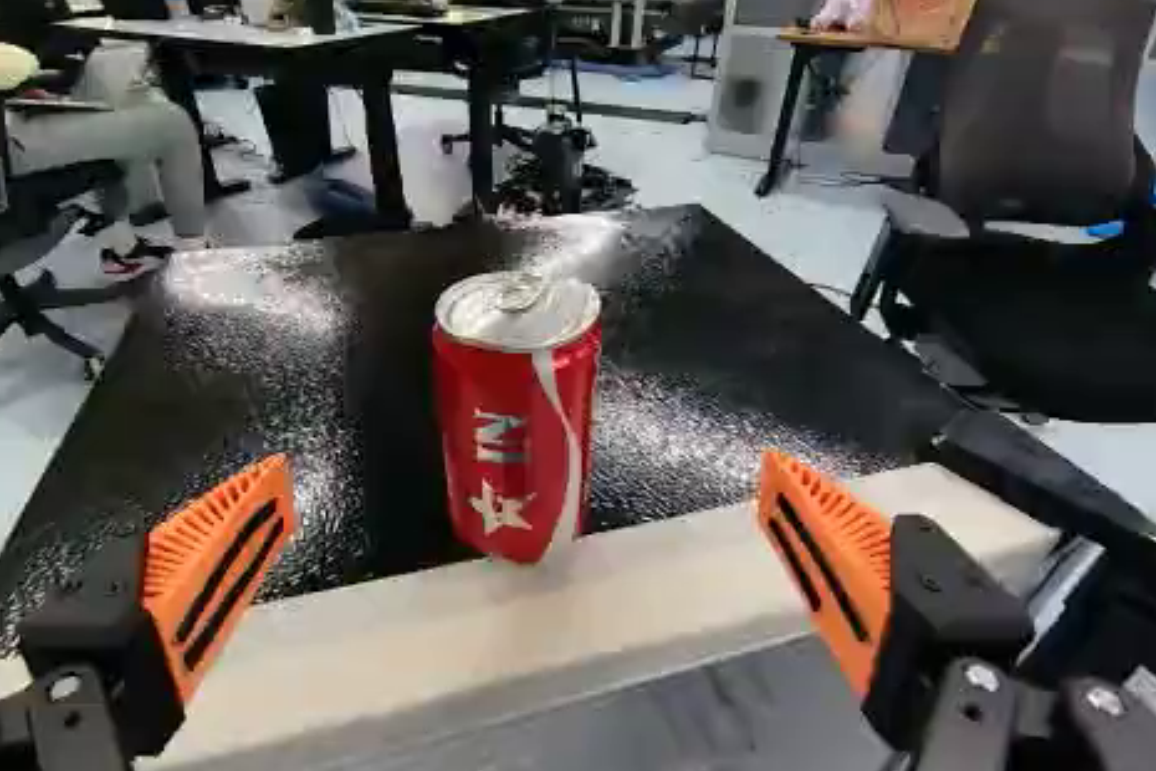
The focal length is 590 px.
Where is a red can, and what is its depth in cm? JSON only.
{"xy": [515, 337], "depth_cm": 18.1}
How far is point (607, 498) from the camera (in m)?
0.26
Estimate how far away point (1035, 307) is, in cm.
108.5
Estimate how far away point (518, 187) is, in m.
2.43
